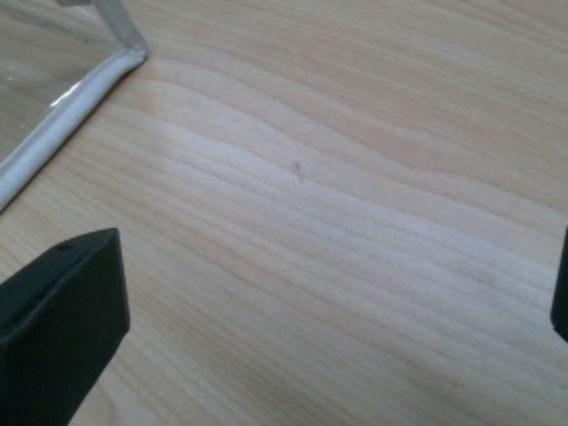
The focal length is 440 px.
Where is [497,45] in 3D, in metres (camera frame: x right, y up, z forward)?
(0.095, 0.075, 0.189)

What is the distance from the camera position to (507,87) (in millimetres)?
177

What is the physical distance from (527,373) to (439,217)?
0.182 ft

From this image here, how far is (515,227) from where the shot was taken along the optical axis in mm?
147

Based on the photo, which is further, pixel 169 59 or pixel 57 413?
pixel 169 59

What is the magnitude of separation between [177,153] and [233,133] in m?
0.02

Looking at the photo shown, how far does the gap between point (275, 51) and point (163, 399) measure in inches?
5.95

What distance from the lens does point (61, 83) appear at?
8.01 inches

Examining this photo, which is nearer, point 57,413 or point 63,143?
point 57,413

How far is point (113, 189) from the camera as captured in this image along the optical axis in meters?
0.17

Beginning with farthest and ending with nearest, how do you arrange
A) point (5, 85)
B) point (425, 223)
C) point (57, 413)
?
point (5, 85) > point (425, 223) > point (57, 413)

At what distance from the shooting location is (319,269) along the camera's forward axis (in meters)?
0.15

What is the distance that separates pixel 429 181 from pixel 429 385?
0.07m

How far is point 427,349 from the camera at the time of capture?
0.13m

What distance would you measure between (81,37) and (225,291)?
15.7 centimetres

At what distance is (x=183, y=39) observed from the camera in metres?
0.21

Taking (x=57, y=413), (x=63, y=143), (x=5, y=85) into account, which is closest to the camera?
(x=57, y=413)

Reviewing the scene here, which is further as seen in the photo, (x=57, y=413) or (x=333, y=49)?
(x=333, y=49)

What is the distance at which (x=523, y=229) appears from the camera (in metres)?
0.15

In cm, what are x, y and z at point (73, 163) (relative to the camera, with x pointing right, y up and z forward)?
(-8.6, 2.0, 17.9)

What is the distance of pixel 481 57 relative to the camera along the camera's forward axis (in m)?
0.19

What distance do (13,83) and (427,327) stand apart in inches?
8.26

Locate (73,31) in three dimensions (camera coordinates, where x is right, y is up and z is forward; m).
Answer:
(-0.106, 0.092, 0.221)
